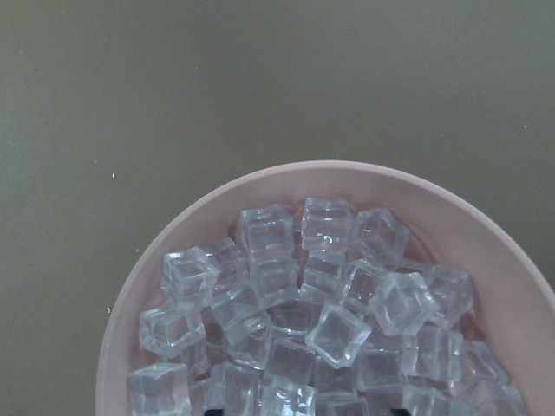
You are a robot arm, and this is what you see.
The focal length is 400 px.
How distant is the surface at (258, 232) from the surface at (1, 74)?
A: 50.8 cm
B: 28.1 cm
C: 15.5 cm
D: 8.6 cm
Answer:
B: 28.1 cm
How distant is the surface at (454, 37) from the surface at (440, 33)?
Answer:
1.0 cm
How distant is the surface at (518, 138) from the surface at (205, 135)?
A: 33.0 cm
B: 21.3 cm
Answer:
B: 21.3 cm
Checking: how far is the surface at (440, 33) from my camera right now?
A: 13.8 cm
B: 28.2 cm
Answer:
B: 28.2 cm
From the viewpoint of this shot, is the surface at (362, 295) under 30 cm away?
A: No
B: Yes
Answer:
B: Yes
